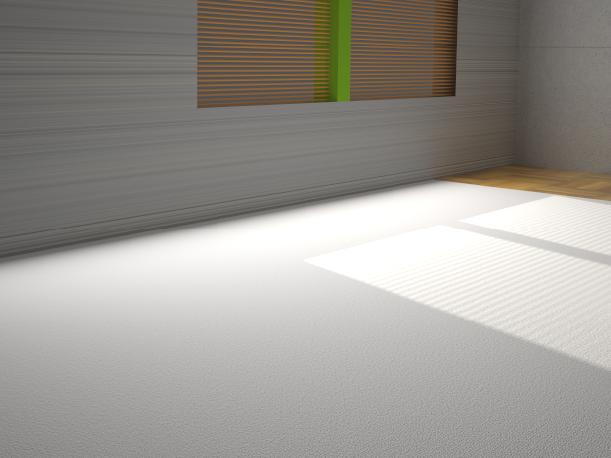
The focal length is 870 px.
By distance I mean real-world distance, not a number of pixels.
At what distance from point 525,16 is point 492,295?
4776mm

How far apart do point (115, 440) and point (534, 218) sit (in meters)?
3.63

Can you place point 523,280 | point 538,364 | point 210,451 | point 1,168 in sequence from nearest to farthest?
point 210,451
point 538,364
point 523,280
point 1,168

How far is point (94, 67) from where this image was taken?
14.7ft

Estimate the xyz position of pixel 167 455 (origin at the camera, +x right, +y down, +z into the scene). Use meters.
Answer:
(-0.33, 0.55, 2.23)

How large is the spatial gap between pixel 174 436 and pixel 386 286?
1615mm

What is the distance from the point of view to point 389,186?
6.54 m

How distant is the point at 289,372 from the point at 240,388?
0.19 meters

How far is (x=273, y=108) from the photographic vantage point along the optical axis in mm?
5491

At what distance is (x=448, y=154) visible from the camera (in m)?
7.11

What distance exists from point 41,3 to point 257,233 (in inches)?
64.1

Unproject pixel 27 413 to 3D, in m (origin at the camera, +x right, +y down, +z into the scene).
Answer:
(-0.75, 0.49, 2.48)

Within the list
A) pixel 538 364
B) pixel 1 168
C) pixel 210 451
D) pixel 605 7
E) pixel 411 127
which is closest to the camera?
pixel 210 451

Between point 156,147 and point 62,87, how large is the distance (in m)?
0.67

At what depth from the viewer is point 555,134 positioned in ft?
25.2

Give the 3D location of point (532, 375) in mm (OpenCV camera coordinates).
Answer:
(705, 453, 2738)

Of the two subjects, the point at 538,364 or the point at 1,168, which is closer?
the point at 538,364

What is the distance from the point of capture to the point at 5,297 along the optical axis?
3.61 metres

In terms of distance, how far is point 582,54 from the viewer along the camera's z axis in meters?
7.39

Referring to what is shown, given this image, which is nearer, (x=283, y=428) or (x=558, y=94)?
(x=283, y=428)

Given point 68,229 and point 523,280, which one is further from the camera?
point 68,229

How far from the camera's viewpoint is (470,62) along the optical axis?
23.6 feet

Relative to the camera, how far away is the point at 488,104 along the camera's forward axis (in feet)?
24.6
